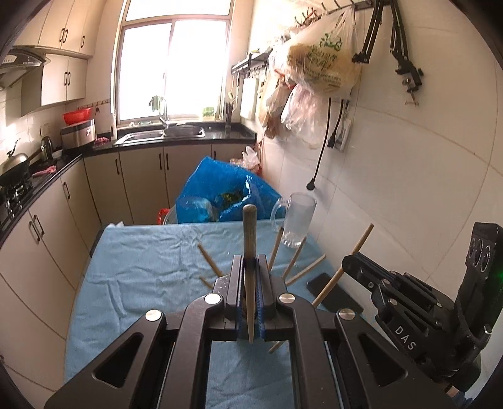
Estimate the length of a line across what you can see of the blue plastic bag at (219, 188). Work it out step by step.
Actual span ≈ 39.4 cm
Endpoints: (182, 190), (270, 186)
Span in the image = sqrt((270 - 182)^2 + (190 - 186)^2) = 88 px
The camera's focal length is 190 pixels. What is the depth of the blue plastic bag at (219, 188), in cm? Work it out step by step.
Distance from the camera = focal length * actual span / span in the image = 190 * 39.4 / 88 = 85.1 cm
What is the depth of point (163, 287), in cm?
40.5
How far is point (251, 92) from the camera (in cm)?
135.1
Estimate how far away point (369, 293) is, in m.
0.497
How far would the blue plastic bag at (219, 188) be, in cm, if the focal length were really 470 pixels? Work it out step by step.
Distance from the camera = focal length * actual span / span in the image = 470 * 39.4 / 88 = 210.4 cm
